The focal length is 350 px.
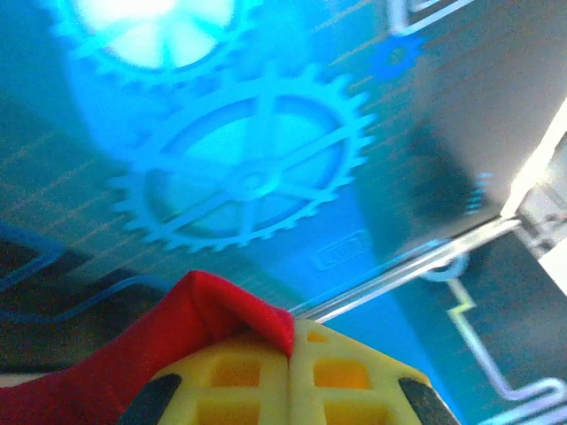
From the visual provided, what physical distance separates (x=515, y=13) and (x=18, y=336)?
0.68 meters

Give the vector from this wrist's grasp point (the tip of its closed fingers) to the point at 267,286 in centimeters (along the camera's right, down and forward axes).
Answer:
(-3.2, 10.8, 56.5)

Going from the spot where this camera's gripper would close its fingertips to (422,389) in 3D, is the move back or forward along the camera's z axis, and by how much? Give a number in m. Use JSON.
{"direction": "back", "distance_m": 0.034}

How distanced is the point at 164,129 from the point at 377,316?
0.74m

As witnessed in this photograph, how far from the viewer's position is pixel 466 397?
0.74 meters

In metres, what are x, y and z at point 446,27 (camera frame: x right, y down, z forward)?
(0.140, -0.159, 0.294)

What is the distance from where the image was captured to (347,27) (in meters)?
0.26

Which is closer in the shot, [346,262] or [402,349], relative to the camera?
[346,262]

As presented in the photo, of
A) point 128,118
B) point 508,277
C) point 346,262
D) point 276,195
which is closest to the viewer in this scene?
point 128,118

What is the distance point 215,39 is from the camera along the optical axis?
233 millimetres

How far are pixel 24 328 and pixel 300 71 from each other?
473 millimetres

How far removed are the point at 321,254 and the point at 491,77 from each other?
37.2 cm

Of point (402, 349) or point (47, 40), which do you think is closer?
point (47, 40)

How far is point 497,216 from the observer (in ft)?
2.74

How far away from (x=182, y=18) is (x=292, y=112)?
0.13m

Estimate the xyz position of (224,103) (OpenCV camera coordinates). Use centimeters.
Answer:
(-4.8, -8.9, 28.0)

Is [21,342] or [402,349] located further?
[402,349]

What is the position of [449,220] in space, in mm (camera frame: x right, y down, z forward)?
(353, 17, 729)

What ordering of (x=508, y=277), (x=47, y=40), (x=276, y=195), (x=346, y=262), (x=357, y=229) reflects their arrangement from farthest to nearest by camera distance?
(x=508, y=277)
(x=346, y=262)
(x=357, y=229)
(x=276, y=195)
(x=47, y=40)

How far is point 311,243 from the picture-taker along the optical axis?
1.882ft

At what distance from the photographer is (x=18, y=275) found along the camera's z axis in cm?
35.9

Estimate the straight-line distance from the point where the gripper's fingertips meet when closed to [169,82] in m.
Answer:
0.22

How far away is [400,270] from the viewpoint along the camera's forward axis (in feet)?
2.81

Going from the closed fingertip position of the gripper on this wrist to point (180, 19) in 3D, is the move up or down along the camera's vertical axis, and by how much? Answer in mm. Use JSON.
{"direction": "up", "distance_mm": 155}

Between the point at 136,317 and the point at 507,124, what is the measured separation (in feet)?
2.06

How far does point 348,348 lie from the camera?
7.3 cm

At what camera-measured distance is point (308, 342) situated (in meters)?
0.08
